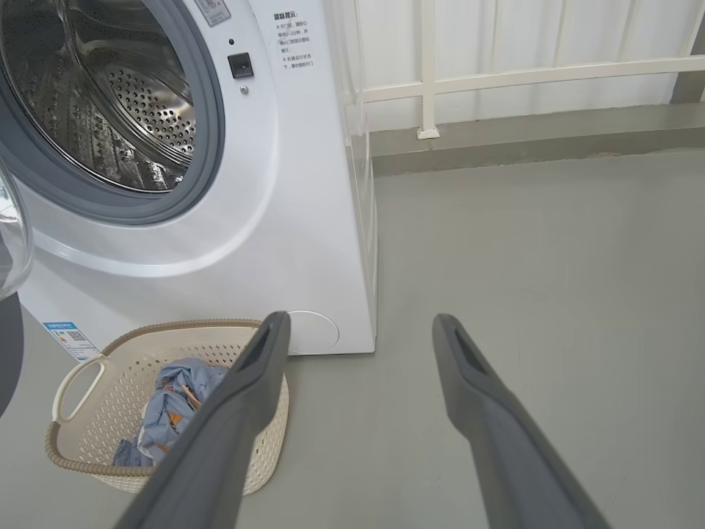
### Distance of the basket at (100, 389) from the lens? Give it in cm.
49.4 centimeters

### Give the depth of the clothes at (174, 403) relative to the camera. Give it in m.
0.459 meters

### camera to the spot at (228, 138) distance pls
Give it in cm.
39.5 centimeters

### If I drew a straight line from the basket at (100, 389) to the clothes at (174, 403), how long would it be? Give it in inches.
5.0 inches

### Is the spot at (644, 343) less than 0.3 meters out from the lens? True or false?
false

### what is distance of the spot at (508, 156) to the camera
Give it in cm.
106.7 centimeters

